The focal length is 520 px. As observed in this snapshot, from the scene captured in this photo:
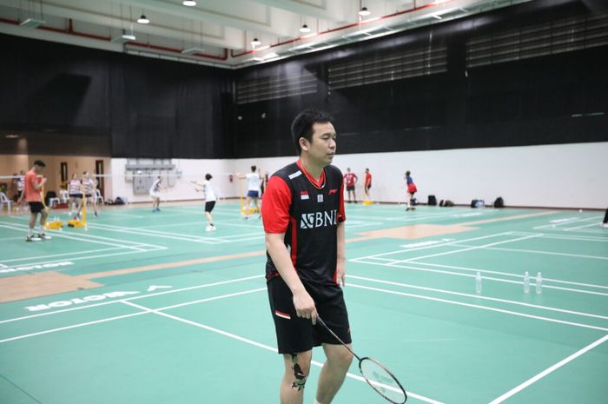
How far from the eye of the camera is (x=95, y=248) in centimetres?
1345

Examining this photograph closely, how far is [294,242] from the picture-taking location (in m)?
3.30

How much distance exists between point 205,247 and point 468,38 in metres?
19.5

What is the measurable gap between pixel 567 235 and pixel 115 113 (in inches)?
1071

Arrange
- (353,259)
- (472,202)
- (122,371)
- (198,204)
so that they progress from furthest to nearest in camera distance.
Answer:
(198,204), (472,202), (353,259), (122,371)

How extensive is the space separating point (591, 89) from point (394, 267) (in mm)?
17810

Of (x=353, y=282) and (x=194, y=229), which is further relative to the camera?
(x=194, y=229)

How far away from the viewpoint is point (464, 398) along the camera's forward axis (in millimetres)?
4199

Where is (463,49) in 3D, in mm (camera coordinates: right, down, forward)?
(8161, -7827, 26750)

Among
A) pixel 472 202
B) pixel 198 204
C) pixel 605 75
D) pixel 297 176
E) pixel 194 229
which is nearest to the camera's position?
pixel 297 176

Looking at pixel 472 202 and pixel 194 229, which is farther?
pixel 472 202

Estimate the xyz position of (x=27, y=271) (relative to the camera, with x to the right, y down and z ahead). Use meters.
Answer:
(-5.41, 1.36, 10.21)

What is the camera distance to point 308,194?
10.8 feet

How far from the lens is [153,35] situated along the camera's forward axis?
34.0m

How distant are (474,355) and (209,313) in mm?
3460

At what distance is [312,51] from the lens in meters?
33.4

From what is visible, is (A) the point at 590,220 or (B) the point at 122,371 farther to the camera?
(A) the point at 590,220

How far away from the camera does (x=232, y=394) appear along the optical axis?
4398 millimetres

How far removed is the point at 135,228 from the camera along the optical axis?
708 inches

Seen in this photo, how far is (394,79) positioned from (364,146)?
432 cm

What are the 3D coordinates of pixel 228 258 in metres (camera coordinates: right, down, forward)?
(-1.65, 1.24, 11.50)

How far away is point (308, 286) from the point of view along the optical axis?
10.9 feet

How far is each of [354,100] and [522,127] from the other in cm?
1008
